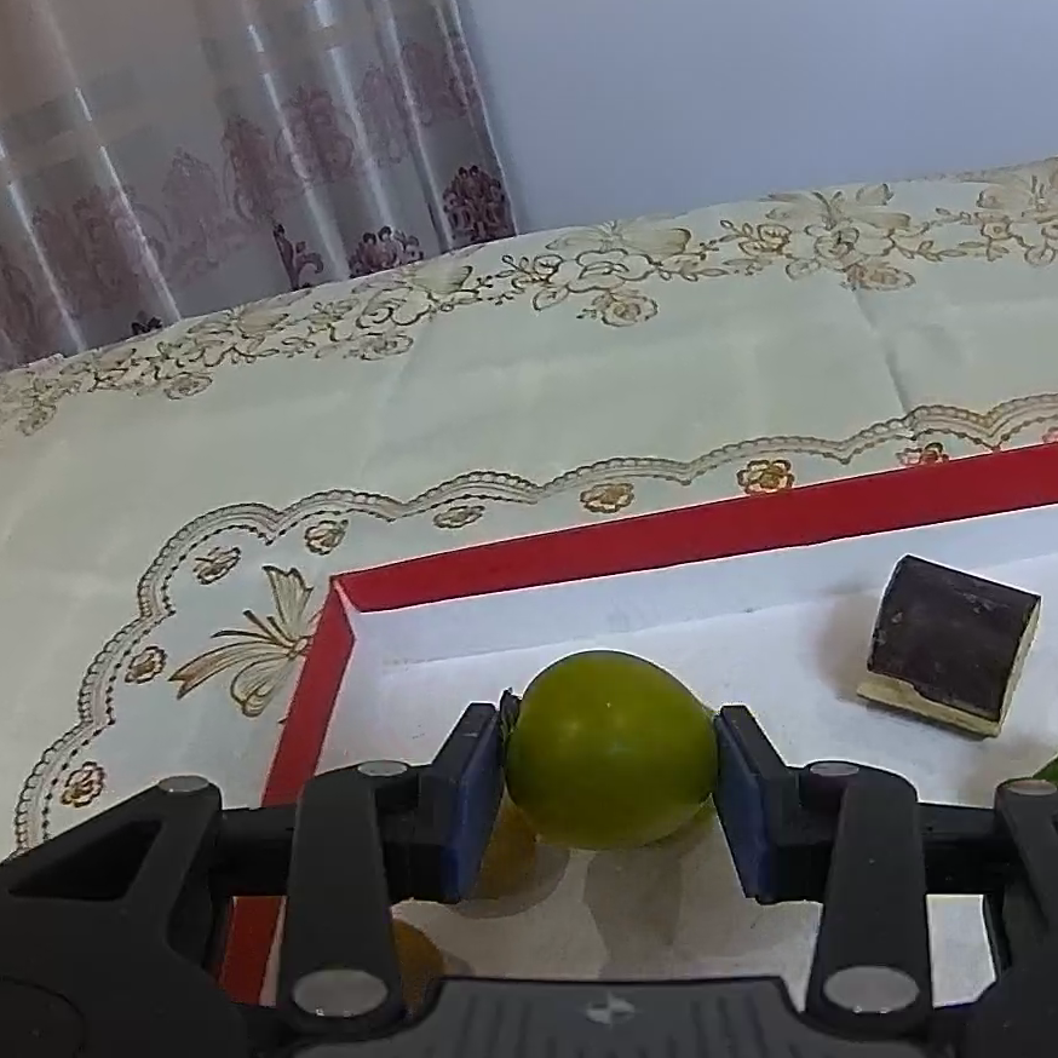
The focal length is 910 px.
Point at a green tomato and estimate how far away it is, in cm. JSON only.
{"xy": [611, 749], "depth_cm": 13.0}
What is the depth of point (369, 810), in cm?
8.8
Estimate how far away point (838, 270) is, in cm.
41.3
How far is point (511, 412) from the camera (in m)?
0.363
